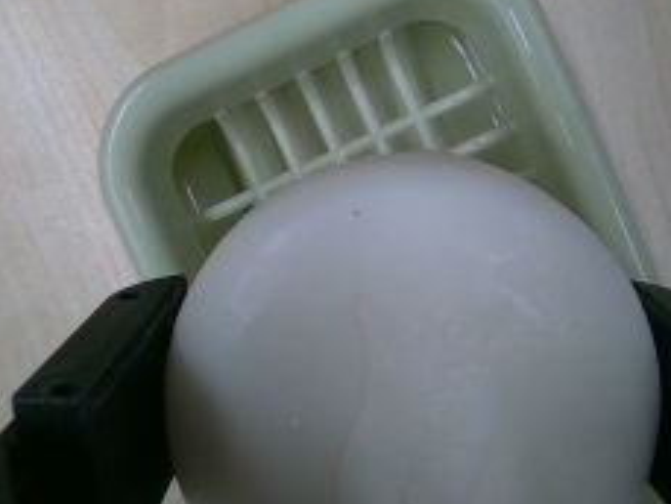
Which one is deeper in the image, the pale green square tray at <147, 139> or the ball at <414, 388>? pale green square tray
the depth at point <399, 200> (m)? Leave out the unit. 0.076
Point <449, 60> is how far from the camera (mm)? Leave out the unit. 131
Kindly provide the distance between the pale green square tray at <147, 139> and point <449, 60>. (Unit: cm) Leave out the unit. 6.2
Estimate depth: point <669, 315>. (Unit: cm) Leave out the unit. 8.3
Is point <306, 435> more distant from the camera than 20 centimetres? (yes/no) No.
